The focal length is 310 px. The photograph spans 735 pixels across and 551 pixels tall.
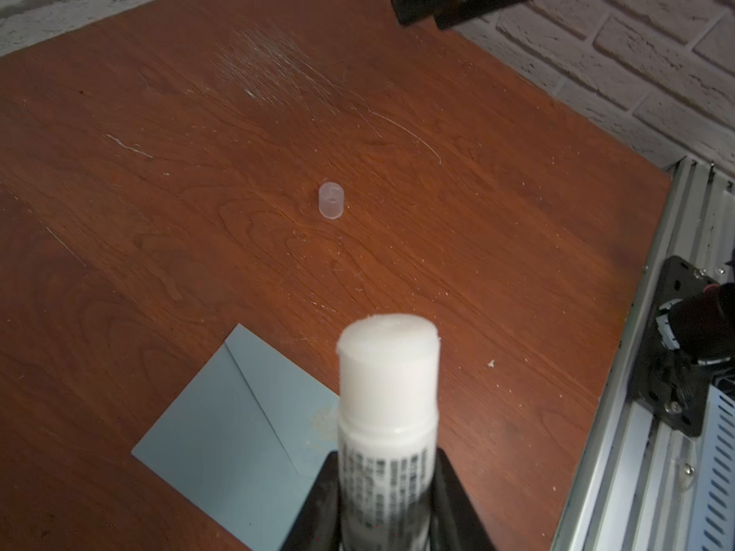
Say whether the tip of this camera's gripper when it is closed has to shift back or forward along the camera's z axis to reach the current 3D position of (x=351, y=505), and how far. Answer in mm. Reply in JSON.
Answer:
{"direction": "back", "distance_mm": 23}

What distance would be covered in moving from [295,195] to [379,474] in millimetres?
315

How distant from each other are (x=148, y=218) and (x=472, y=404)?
1.139 ft

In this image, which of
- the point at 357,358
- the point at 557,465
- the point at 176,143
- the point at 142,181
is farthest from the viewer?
the point at 176,143

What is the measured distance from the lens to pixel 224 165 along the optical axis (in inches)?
13.76

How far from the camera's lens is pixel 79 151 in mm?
336

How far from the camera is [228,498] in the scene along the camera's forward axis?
0.225m

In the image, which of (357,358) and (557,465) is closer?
(357,358)

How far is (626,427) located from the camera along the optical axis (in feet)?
0.930

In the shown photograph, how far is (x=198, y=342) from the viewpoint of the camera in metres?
0.270

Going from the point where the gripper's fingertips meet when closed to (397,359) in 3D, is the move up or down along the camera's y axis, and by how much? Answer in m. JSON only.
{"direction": "up", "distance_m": 0.039}

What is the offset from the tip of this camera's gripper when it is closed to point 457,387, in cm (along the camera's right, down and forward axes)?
(7.9, 4.3, 18.7)

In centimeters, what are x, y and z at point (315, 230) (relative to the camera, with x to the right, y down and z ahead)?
(-5.3, -4.3, 32.9)

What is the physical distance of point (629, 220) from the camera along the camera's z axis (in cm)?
39.8

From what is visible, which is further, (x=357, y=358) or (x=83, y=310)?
(x=83, y=310)

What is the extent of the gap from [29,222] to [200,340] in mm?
188

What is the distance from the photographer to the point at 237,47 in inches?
17.04

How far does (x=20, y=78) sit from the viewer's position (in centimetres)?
36.6

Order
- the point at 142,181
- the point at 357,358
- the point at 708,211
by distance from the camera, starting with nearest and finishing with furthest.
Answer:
the point at 357,358
the point at 142,181
the point at 708,211

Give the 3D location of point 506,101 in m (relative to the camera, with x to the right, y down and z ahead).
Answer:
(0.211, -0.245, 0.465)

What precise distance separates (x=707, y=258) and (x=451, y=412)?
0.419 meters

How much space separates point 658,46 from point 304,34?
1.623ft

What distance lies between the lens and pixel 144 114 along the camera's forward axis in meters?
0.366

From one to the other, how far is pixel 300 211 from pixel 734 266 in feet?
1.318

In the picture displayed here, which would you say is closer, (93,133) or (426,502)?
(426,502)

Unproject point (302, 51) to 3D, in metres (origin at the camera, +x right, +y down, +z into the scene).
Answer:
(-0.088, -0.288, 0.447)

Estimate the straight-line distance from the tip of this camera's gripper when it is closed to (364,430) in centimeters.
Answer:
3.8
